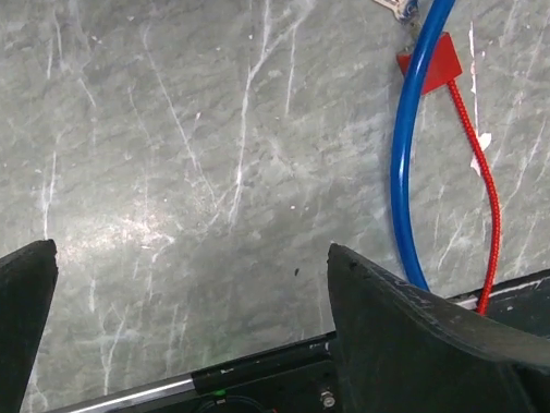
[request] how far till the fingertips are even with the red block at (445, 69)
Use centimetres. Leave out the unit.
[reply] 18.9
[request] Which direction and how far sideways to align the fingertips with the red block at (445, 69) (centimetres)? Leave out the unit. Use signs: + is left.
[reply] -16.6
